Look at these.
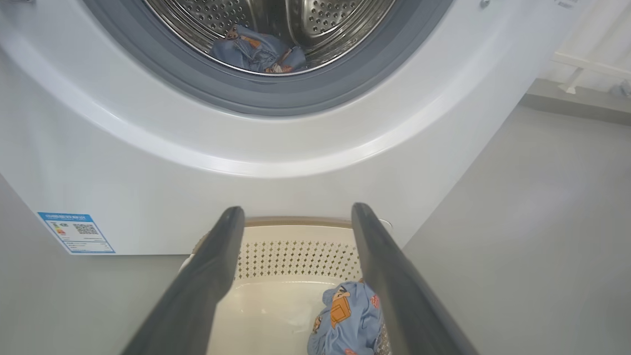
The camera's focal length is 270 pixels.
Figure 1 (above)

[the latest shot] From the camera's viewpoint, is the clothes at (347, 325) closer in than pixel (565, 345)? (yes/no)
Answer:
yes
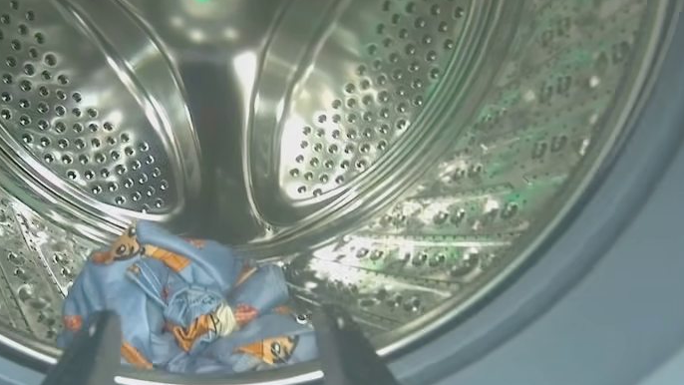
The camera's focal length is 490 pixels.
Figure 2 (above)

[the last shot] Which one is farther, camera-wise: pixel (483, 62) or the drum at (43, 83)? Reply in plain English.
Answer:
Pixel (483, 62), it's more distant.
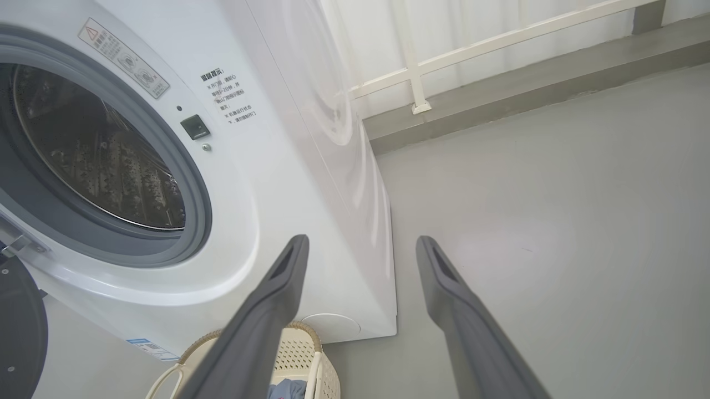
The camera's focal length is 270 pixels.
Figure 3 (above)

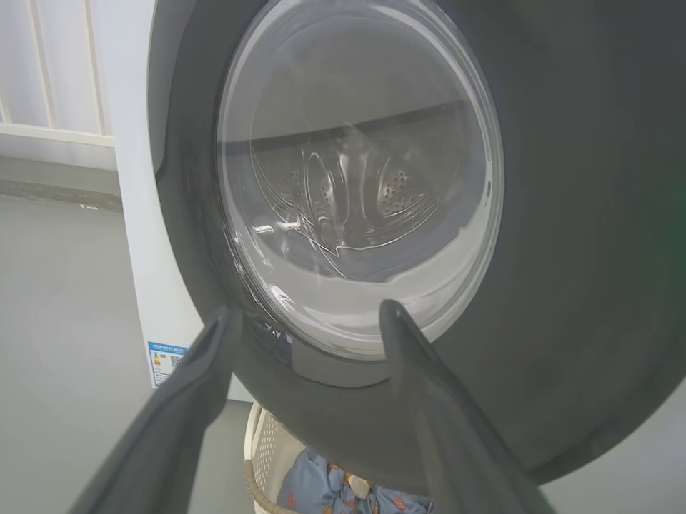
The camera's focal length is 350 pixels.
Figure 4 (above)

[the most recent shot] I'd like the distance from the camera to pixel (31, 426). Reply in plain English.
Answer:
Maybe 0.519 meters.
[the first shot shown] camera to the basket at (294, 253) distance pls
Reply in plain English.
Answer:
The depth is 0.454 meters.
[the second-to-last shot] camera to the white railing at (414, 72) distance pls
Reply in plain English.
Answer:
About 1.043 meters from the camera.
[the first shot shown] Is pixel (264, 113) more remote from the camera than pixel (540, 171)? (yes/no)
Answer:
no
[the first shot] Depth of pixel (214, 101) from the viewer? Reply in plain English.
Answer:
Its depth is about 0.290 meters.
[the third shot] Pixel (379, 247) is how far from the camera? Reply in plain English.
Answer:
Roughly 0.528 meters.
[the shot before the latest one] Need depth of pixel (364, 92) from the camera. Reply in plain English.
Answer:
It's 1.124 meters away.
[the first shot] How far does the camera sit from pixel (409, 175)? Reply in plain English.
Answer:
Approximately 0.393 meters.
